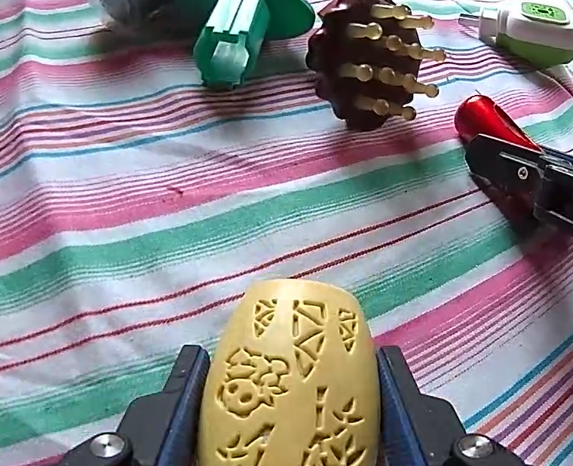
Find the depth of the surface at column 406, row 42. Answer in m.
0.192

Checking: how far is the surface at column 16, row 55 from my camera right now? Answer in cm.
20.1

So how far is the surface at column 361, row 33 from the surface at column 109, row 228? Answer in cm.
12.4

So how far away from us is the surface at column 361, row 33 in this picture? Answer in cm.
17.6

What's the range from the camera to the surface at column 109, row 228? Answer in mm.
153

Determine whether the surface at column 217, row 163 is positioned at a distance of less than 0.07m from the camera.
no

